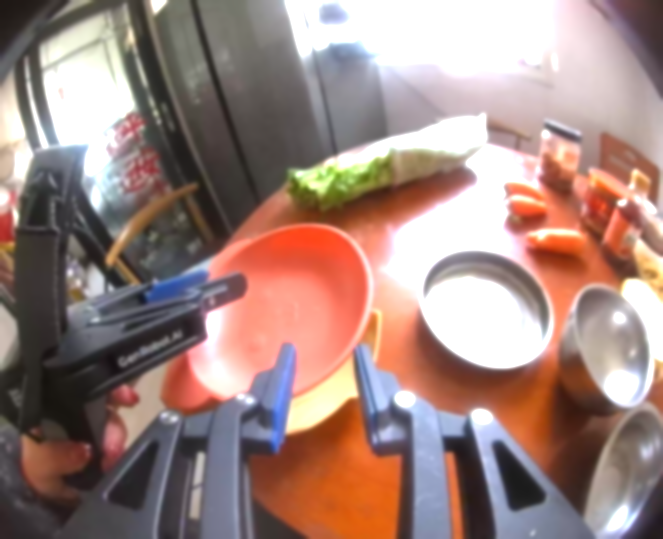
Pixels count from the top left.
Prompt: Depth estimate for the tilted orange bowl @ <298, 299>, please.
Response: about 18.1 centimeters

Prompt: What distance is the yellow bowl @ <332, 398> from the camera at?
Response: about 17.0 centimeters

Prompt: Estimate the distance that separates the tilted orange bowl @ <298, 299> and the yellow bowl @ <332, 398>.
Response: about 7.6 centimeters

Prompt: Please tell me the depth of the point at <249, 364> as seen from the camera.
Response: about 15.7 centimeters

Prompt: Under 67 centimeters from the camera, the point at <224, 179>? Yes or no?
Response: no

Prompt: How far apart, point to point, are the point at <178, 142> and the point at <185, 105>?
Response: about 24.3 centimeters

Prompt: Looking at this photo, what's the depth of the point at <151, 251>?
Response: about 117.6 centimeters

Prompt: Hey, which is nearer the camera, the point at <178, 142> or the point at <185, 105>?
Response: the point at <185, 105>

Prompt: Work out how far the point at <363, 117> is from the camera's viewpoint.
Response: about 98.6 centimeters

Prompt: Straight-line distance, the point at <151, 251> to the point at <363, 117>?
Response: about 129.9 centimeters

